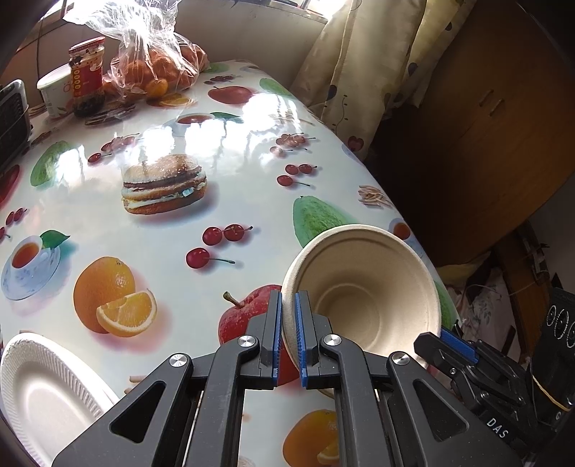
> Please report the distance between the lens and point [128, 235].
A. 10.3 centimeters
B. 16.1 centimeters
B
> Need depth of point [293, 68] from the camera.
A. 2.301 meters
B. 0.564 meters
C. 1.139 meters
B
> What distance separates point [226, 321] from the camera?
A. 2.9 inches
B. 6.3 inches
B
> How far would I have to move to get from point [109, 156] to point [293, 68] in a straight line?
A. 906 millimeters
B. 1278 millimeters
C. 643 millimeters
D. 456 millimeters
C
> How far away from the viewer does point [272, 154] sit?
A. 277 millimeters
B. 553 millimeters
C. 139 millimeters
A
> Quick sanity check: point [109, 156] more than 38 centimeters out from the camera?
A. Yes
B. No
B
